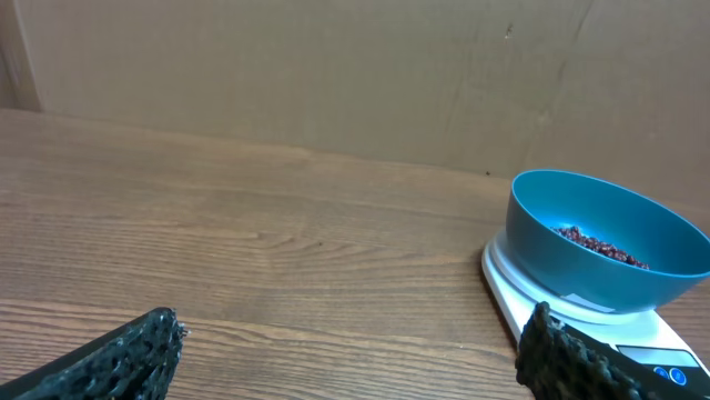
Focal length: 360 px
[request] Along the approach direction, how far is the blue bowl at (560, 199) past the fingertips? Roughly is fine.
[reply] 29 centimeters.
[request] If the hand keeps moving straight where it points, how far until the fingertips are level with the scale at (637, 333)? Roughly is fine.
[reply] 16 centimeters.
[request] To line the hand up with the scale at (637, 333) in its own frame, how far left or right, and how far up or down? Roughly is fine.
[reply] Right by 25 centimeters / down by 17 centimeters.
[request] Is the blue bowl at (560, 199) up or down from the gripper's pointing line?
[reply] Down.
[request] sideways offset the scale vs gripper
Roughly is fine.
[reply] Right by 25 centimeters.
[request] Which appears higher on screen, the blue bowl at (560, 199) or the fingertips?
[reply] The blue bowl at (560, 199).
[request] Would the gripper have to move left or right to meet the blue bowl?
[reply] Right.
